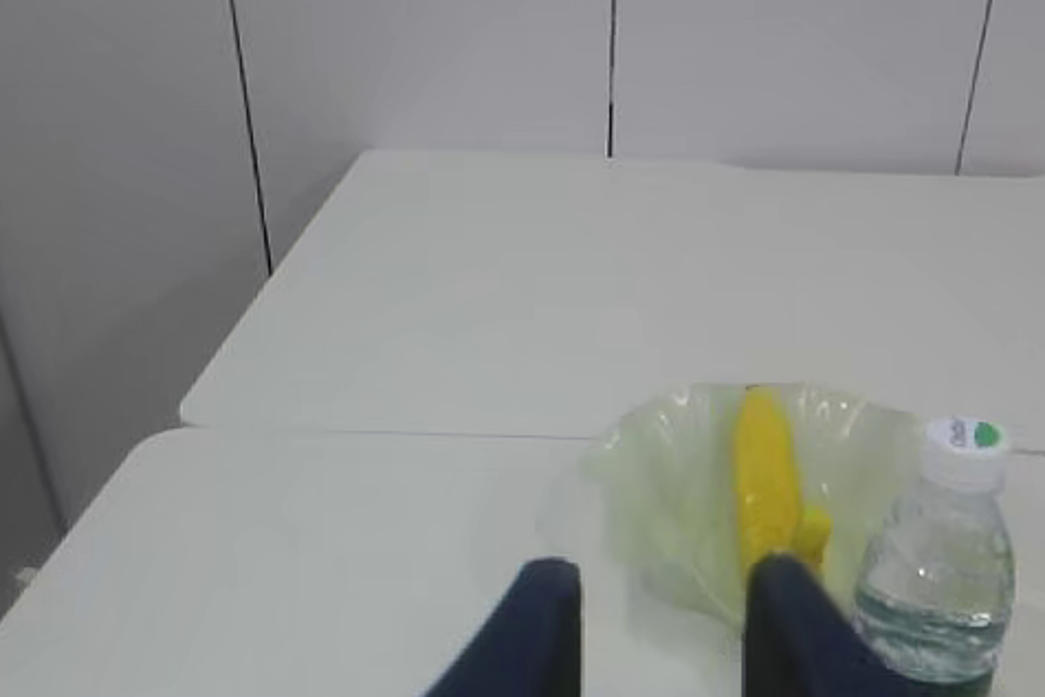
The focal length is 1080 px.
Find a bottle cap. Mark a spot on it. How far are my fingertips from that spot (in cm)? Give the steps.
Where the fingertips would meet: at (664, 637), depth ≈ 12.0 cm
Bottle cap: at (964, 451), depth ≈ 38.6 cm
Forward = object depth − fingertip depth = 38.6 − 12.0 = 26.6 cm
Right of the fingertips ≈ 11.2 cm
Down from the fingertips ≈ 0.4 cm
Straight-line distance = √(forward² + right² + down²) = √(26.6² + 11.2² + 0.4²) = 28.9 cm
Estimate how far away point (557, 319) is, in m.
0.87
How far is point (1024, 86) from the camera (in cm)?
120.4
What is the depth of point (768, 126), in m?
1.23
